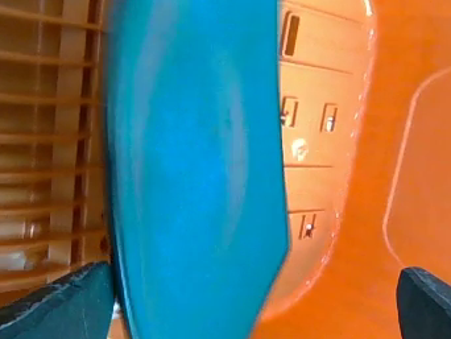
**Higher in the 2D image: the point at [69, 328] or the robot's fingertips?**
the robot's fingertips

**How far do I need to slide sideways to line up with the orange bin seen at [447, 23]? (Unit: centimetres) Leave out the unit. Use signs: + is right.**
10.8

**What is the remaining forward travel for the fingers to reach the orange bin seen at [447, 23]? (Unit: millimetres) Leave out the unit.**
202

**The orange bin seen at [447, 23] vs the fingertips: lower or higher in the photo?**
higher

